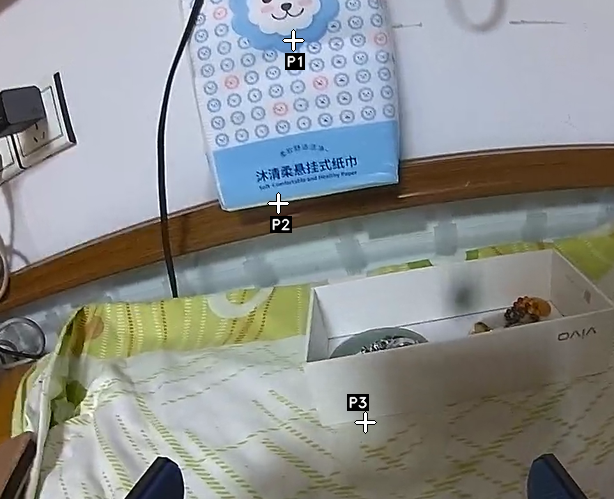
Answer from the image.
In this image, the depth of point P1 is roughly 0.292m.
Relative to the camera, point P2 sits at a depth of 0.345m.
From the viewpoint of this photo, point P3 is 0.229m away.
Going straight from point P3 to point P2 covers 0.188m.
